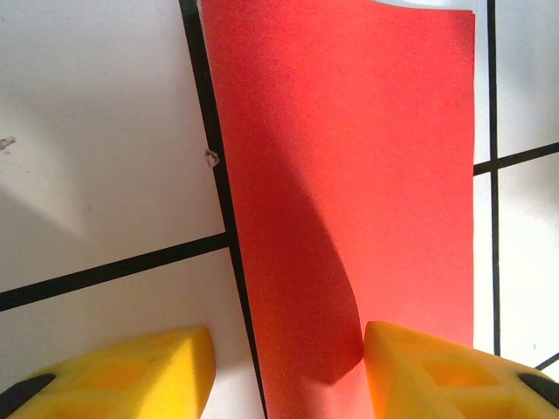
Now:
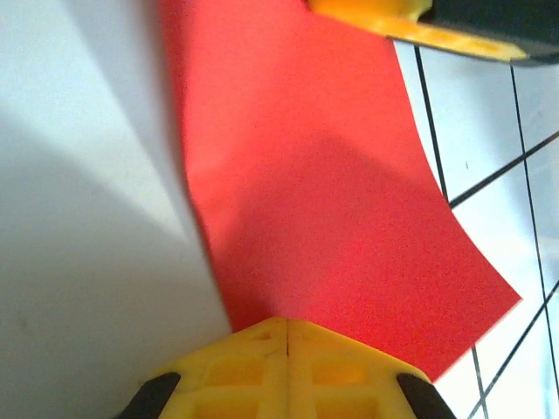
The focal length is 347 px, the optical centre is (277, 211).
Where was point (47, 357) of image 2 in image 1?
out of view
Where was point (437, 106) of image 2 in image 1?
[508, 296]
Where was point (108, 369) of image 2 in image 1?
out of view
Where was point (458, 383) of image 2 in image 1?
out of view
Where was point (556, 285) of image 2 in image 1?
out of view
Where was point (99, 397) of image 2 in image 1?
out of view
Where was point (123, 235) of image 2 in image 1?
out of view
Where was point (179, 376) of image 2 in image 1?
on the gripper
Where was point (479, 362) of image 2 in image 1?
out of view
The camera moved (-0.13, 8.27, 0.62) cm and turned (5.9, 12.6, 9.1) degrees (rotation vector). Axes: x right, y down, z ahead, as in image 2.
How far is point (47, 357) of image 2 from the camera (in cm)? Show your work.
Same point in image 1: out of view, so can't triangulate
Depth ≈ 6.4 cm
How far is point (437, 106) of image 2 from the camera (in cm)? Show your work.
Same point in image 1: (508, 296)
Lens distortion: small
Without the rotation = (508, 296) rotated by (-5.9, -12.6, -9.1) degrees = (426, 294)
Parallax in y = 294 - 106 = 188 px
Pixels from centre = 294 - 211 = 83 px
Depth = (focal length * move down - pixels from centre * move ahead) / parallax = (347 * 8.27 - 83 * 0.62) / 188 = (2869.69 - 51.46) / 188 = 2818.23 / 188 = 15.0 cm
